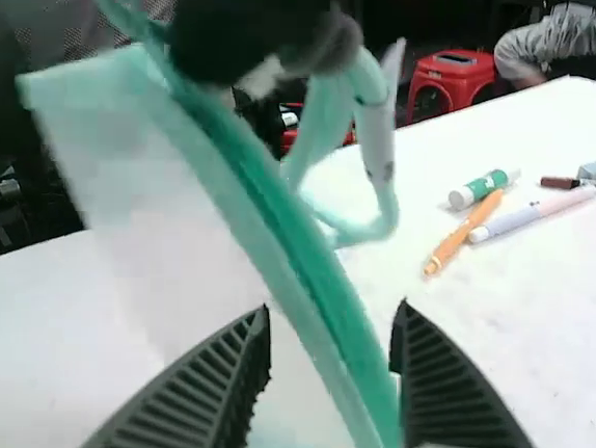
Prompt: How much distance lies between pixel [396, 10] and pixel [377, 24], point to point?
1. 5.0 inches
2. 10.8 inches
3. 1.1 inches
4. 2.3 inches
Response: 1

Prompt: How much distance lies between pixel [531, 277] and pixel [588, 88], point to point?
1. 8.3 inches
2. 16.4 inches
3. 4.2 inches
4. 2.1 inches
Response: 2

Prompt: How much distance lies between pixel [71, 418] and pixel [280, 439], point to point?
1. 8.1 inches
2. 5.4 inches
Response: 2

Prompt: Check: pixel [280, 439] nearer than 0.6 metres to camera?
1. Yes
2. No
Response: 1

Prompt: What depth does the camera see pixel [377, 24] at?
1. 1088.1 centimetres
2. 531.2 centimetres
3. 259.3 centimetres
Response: 3

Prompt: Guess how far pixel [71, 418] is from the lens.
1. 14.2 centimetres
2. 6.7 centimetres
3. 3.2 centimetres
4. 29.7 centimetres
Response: 4

